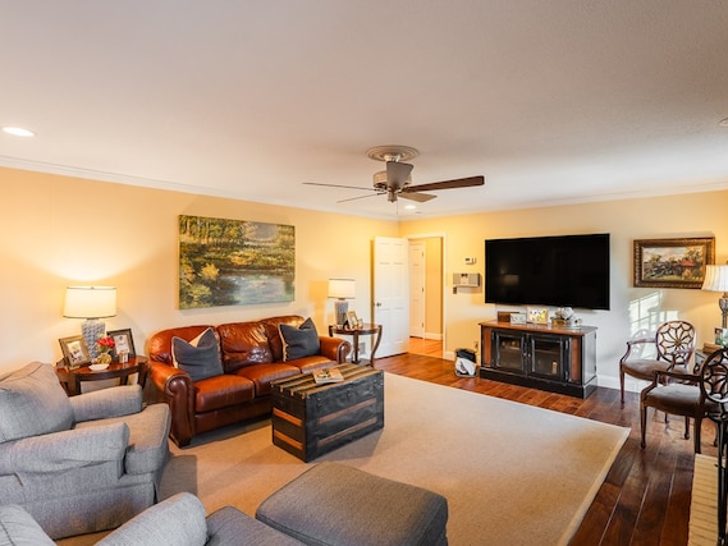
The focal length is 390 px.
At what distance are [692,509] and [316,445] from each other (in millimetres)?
2512

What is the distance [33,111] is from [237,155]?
1.27 metres

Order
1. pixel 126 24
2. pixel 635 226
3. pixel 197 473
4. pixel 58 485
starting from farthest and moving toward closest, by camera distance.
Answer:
pixel 635 226 → pixel 197 473 → pixel 58 485 → pixel 126 24

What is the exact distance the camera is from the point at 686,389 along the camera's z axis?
328 centimetres

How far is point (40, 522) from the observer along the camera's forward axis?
2252 mm

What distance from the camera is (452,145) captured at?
9.62 ft

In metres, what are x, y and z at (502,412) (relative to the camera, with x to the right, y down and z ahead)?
(1.46, 1.47, 4.07)

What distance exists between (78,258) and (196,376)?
1.63 meters

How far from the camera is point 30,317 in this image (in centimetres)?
365

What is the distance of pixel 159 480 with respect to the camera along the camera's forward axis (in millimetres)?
2718

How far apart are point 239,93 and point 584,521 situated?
3183 millimetres

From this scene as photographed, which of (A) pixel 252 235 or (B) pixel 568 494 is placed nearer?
(B) pixel 568 494

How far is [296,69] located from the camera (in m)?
1.88

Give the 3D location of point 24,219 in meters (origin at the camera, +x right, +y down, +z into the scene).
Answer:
(-3.03, -0.48, 3.60)

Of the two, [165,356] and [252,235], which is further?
[252,235]

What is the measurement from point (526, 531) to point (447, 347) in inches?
170

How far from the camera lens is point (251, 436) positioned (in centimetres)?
355

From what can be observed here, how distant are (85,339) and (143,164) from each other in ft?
5.62

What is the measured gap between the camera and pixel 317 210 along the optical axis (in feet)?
19.0

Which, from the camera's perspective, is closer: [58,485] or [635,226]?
[58,485]

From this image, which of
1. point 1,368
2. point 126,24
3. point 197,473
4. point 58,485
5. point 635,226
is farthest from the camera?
point 635,226

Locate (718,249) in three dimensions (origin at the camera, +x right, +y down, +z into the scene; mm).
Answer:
(3833, -250, 4088)

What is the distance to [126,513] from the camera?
2355 millimetres
